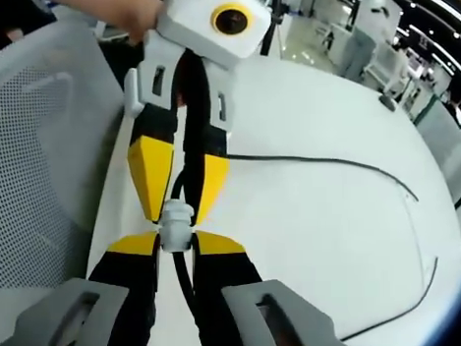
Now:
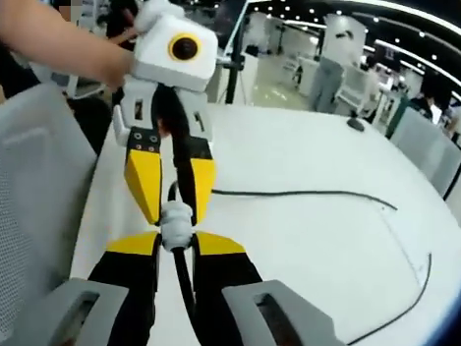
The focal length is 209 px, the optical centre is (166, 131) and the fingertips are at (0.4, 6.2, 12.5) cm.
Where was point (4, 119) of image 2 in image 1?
[20, 59]
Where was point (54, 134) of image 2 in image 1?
[81, 79]
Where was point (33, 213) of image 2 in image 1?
[54, 166]
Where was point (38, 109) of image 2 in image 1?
[61, 50]
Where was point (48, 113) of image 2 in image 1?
[74, 56]
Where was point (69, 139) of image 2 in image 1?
[97, 83]
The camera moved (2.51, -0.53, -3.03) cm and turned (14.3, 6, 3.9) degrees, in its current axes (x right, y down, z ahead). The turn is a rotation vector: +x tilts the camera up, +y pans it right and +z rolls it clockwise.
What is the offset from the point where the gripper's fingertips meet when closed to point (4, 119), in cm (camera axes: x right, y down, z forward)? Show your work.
Match in image 1: (20, 59)
Lens distortion: too large to triangulate
Estimated depth: about 20.6 cm
Right of the camera: about -20.7 cm
Down from the camera: about -1.6 cm
Offset = (right, down, depth) - fingertips = (-20.7, -1.6, 20.6) - (0.4, 6.2, 12.5) = (-21.1, -7.8, 8.1) cm
Would closing now pinch that exact spot? no
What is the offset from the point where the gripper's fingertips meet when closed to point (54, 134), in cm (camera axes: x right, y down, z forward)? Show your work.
Match in image 1: (81, 79)
Lens distortion: too large to triangulate
Estimated depth: about 28.8 cm
Right of the camera: about -17.3 cm
Down from the camera: about 0.4 cm
Offset = (right, down, depth) - fingertips = (-17.3, 0.4, 28.8) - (0.4, 6.2, 12.5) = (-17.7, -5.8, 16.3) cm
Would closing now pinch that exact spot? no
